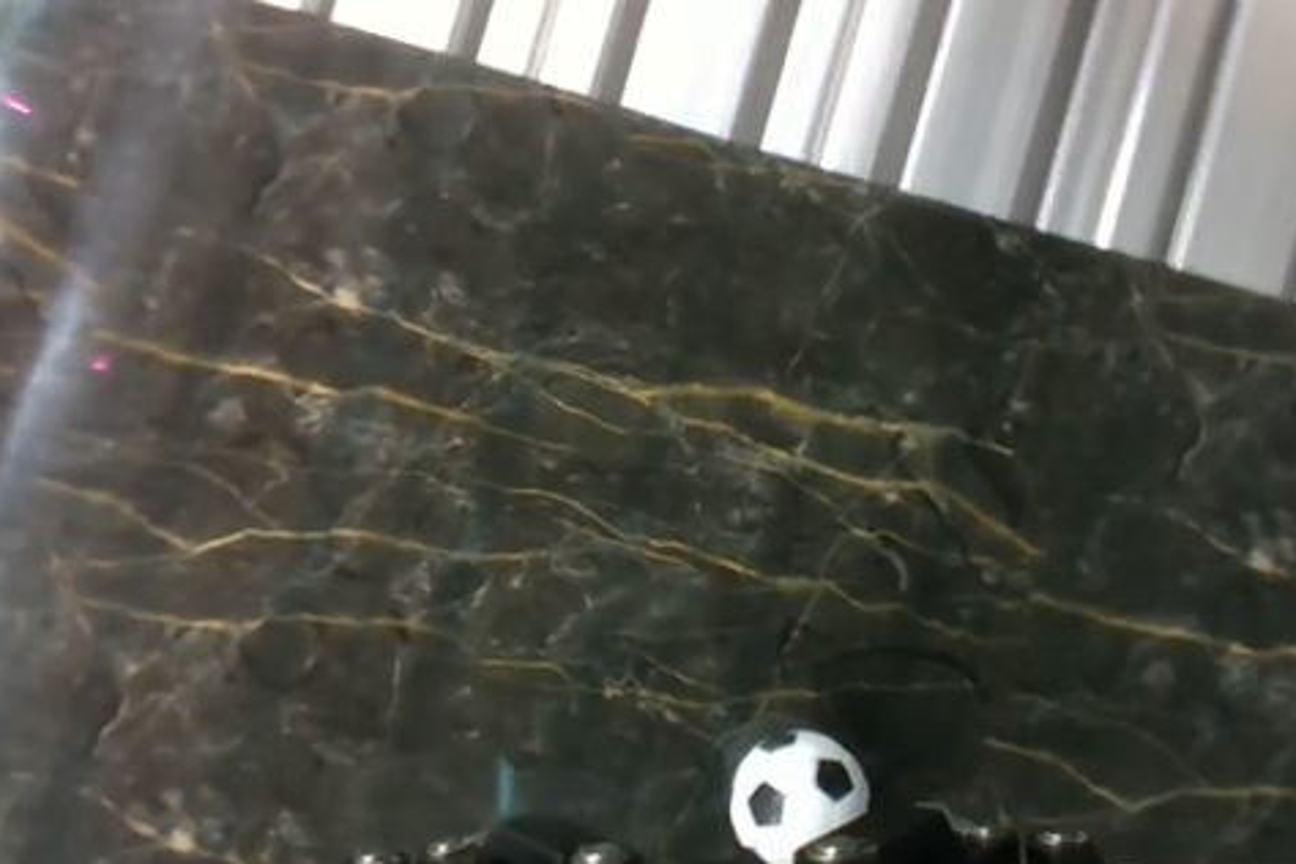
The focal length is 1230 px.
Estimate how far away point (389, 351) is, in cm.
32.8
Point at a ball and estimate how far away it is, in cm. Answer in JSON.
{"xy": [802, 791], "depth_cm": 29.7}
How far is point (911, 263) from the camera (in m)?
0.34
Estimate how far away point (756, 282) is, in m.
0.34
